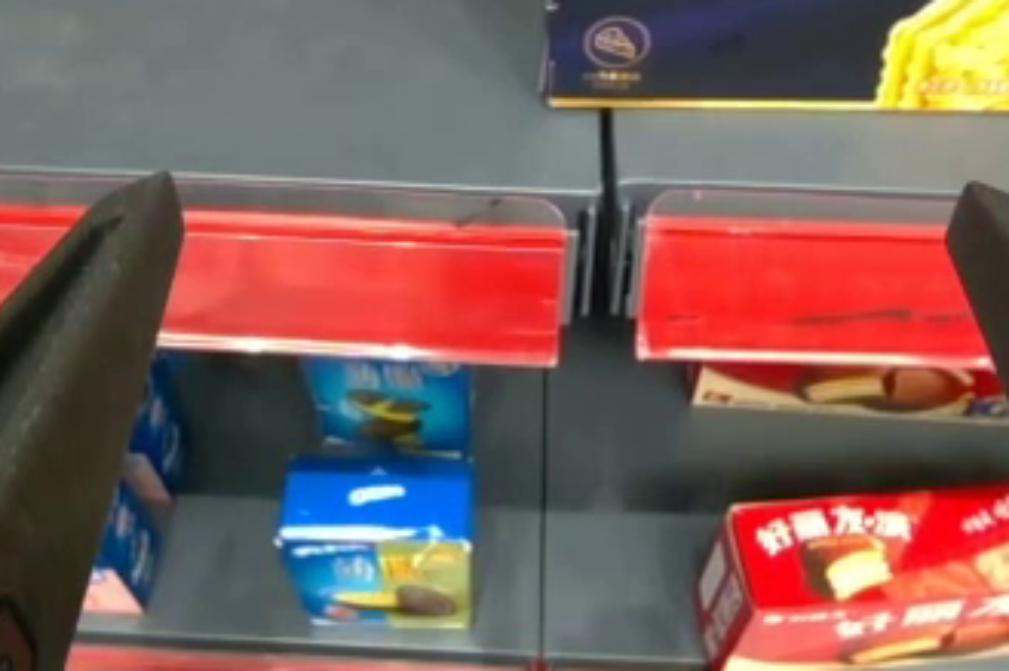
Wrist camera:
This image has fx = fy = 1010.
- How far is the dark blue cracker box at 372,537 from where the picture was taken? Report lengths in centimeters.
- 49.1cm
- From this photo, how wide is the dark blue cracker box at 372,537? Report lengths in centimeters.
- 9.7cm
